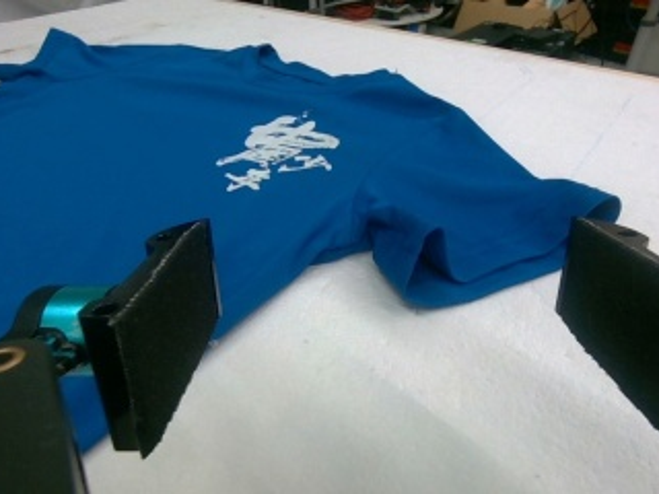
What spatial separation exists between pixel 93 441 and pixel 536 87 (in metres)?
0.358

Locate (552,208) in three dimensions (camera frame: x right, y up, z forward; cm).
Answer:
(10.1, 1.7, 19.9)

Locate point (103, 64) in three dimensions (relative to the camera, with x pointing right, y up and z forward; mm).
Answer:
(-203, 165, 408)

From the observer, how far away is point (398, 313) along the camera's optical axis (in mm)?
167

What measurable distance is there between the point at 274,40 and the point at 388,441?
444 millimetres

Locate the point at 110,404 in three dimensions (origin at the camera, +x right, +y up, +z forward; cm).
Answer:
(-3.4, -2.5, 7.1)

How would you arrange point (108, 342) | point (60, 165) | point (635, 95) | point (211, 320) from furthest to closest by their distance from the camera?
1. point (635, 95)
2. point (60, 165)
3. point (211, 320)
4. point (108, 342)

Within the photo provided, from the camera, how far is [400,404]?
13.7cm

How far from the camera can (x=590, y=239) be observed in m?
0.090

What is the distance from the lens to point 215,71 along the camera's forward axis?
389 mm

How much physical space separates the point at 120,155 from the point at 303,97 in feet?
0.429

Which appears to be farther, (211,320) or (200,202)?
(200,202)

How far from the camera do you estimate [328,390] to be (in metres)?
0.143

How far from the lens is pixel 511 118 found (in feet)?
0.978

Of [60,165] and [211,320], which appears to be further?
[60,165]

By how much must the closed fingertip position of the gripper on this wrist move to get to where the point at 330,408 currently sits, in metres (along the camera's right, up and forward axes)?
(-0.012, -0.043, 0.026)

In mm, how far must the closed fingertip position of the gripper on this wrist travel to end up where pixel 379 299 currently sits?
63

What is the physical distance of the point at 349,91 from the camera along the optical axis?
0.326m

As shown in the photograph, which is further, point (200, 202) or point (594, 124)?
point (594, 124)

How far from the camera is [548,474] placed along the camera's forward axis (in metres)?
0.119

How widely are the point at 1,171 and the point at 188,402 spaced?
214 mm

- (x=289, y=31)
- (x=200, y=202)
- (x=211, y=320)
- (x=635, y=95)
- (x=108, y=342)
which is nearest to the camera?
(x=108, y=342)

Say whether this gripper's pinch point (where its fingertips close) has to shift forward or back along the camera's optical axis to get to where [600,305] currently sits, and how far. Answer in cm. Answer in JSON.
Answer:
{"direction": "back", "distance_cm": 2.4}

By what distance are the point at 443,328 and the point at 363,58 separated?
32.1 centimetres

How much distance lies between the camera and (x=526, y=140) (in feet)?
0.889

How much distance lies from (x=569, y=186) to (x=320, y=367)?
0.466 ft

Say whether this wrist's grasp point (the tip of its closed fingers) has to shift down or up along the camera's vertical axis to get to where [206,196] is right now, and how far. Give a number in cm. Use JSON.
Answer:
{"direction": "up", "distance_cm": 3.2}
